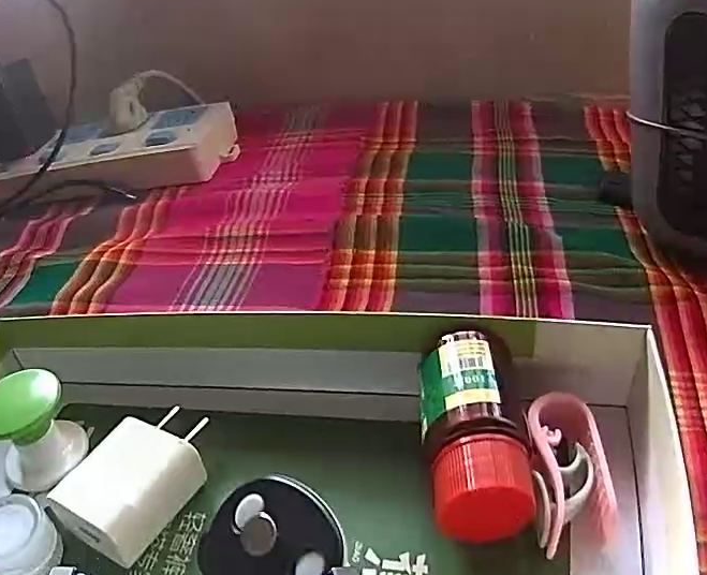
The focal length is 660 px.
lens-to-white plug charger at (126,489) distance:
176 mm
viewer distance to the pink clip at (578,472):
179 mm
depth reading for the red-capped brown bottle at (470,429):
175 mm
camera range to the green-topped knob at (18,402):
198 mm
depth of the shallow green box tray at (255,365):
225 mm
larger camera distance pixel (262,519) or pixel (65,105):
pixel (65,105)
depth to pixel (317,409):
225 mm
